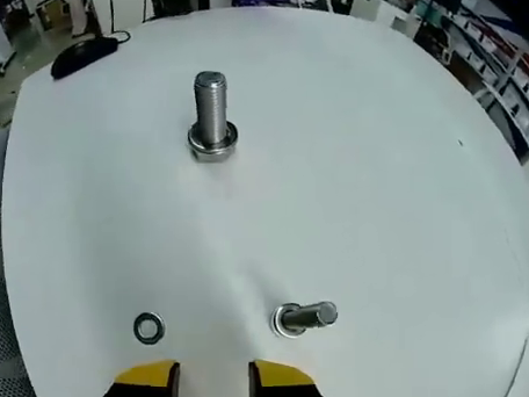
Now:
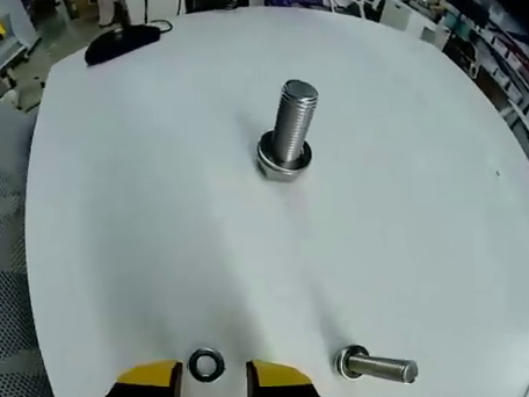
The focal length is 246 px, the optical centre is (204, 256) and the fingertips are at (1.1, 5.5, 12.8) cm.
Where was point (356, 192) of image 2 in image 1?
[289, 163]
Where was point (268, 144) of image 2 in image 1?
[198, 131]
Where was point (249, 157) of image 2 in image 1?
[185, 145]
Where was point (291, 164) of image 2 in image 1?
[220, 144]
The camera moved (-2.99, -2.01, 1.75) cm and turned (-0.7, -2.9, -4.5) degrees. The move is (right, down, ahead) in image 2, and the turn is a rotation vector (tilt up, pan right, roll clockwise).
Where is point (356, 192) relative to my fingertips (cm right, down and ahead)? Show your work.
Match in image 1: (289, 163)
Lens distortion: too large to triangulate
Depth by eye ≈ 14.7 cm
Right of the camera ≈ 10.8 cm
Down from the camera ≈ -4.6 cm
From the fingertips = (right, down, depth) - fingertips = (10.8, -4.6, 14.7) - (1.1, 5.5, 12.8) = (9.7, -10.1, 1.9) cm
Between the fingers? no
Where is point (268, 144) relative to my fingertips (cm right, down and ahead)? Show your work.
Match in image 1: (198, 131)
Lens distortion: too large to triangulate
Depth by eye ≈ 14.1 cm
Right of the camera ≈ 4.0 cm
Down from the camera ≈ -7.1 cm
From the fingertips = (right, down, depth) - fingertips = (4.0, -7.1, 14.1) - (1.1, 5.5, 12.8) = (2.9, -12.6, 1.3) cm
Between the fingers? no
